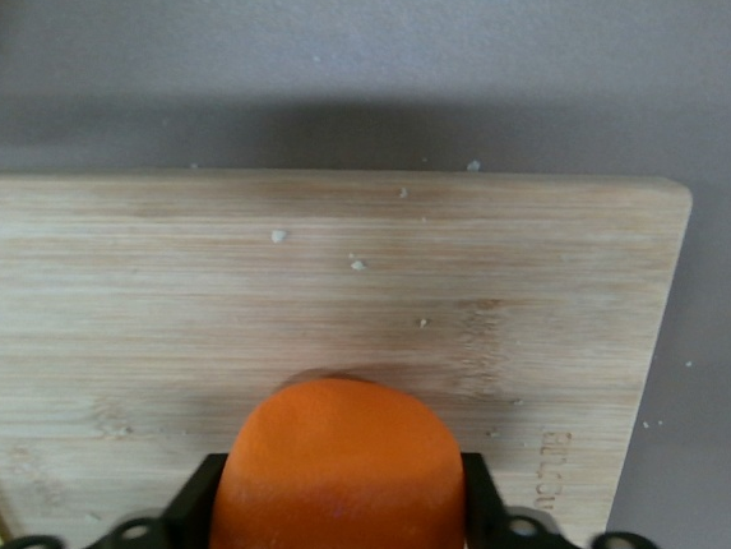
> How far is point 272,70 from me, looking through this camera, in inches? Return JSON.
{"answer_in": 5.4}
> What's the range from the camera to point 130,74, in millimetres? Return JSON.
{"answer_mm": 139}
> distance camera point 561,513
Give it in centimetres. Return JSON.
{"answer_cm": 18.0}
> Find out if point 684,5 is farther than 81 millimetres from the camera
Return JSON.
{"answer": true}
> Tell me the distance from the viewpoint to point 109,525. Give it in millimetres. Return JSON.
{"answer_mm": 188}
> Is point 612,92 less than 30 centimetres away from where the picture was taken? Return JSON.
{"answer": true}
